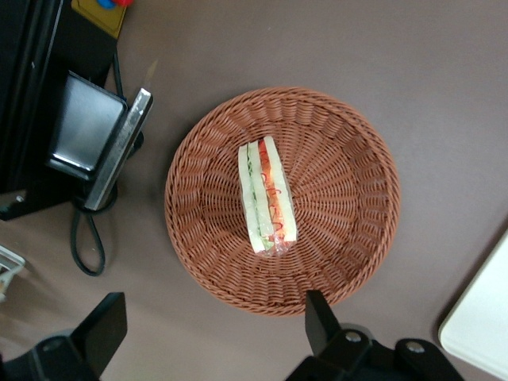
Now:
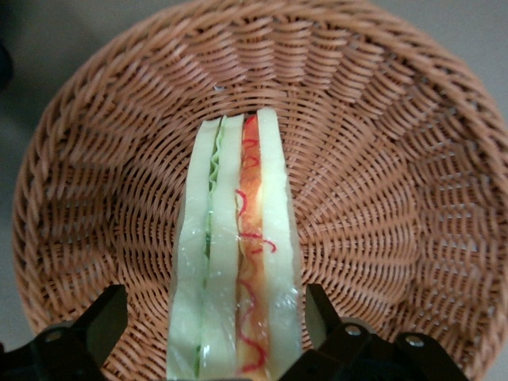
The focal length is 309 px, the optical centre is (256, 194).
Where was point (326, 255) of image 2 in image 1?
[309, 200]
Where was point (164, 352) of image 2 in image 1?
[237, 267]
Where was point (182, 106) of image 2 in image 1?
[227, 141]
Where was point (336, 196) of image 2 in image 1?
[308, 170]
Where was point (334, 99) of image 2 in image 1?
[299, 124]
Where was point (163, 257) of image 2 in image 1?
[229, 217]
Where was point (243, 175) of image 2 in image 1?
[262, 166]
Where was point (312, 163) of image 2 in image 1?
[294, 157]
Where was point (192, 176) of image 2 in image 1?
[241, 171]
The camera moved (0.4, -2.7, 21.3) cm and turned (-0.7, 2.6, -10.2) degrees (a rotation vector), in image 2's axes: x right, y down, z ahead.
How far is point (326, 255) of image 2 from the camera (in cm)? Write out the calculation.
In image 1: (309, 200)
Lens distortion: small
With the camera's turn undone = (309, 200) rotated by (0.7, -2.6, 10.2) degrees = (293, 204)
Shift in y = 204 − 255 = -51 px
Pixels from centre = 204 − 194 = 10 px
Depth = (focal length × move down − pixels from centre × move ahead) ÷ shift = (309 × (-2.7) − 10 × 21.3) ÷ (-51) = (-834.3 − 213) ÷ (-51) = -1047.3 ÷ (-51) = 20.5 cm
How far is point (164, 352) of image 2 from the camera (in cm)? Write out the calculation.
In image 1: (237, 267)
Lens distortion: small
With the camera's turn undone = (237, 267) rotated by (0.7, -2.6, 10.2) degrees = (211, 258)
Shift in y = 258 − 352 = -94 px
Pixels from centre = 258 − 194 = 64 px
Depth = (focal length × move down − pixels from centre × move ahead) ÷ shift = (309 × (-2.7) − 64 × 21.3) ÷ (-94) = (-834.3 − 1363.2) ÷ (-94) = -2197.5 ÷ (-94) = 23.4 cm
